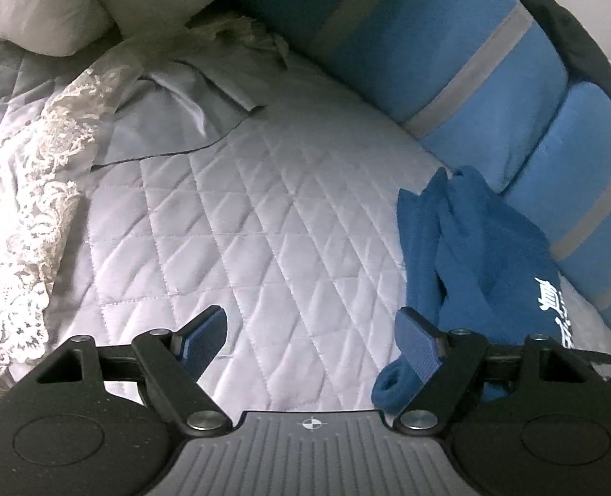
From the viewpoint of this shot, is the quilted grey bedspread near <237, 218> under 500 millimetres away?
Yes
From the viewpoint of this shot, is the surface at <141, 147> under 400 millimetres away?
Yes
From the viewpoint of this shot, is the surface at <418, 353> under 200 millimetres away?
Yes
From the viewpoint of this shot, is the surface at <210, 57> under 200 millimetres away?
No
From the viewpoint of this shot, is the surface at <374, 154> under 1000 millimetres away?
Yes
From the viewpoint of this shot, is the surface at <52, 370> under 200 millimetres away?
Yes
